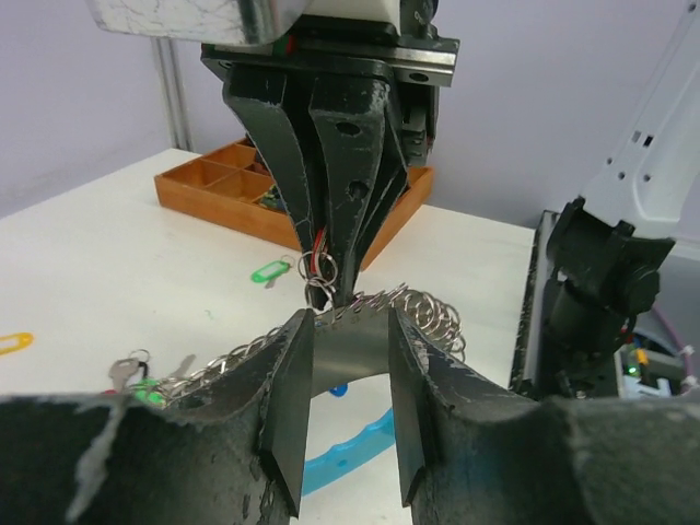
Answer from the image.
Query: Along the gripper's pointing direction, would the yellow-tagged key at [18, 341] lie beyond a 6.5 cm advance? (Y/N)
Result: Y
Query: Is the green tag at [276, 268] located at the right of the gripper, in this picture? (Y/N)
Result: N
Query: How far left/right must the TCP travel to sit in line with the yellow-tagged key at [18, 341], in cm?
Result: Left: 32.5 cm
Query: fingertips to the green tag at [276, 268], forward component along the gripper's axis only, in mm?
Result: 249 mm
